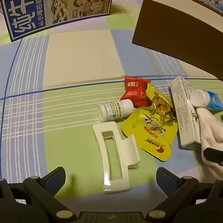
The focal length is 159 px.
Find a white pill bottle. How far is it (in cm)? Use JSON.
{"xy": [115, 109], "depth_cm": 21.6}
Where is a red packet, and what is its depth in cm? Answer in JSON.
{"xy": [135, 91], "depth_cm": 23.9}
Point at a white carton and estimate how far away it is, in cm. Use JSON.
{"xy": [185, 115], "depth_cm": 22.5}
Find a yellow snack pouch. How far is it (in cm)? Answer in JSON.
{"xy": [149, 132], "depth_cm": 23.1}
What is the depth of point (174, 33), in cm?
26.4
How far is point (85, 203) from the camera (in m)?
0.182
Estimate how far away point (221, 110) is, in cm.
27.5
